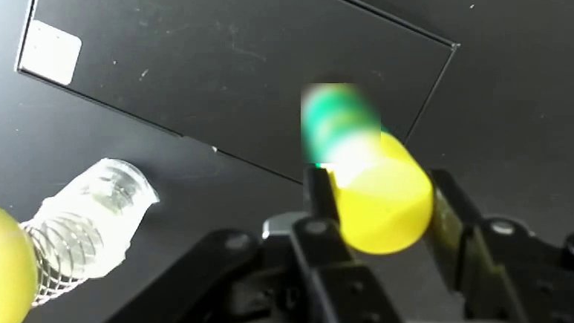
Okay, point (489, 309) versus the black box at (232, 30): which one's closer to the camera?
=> Point (489, 309)
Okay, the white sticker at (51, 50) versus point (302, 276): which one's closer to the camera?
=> Point (302, 276)
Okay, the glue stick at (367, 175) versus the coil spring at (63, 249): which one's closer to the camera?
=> The glue stick
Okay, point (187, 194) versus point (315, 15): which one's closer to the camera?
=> Point (315, 15)
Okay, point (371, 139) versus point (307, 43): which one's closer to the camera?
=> Point (371, 139)
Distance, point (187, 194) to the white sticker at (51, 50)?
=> Around 5.8 inches
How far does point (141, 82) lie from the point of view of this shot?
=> Around 10.8 inches
